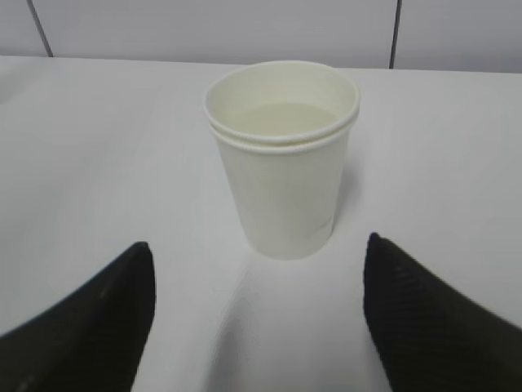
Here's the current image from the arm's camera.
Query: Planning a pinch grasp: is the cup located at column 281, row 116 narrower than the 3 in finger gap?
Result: Yes.
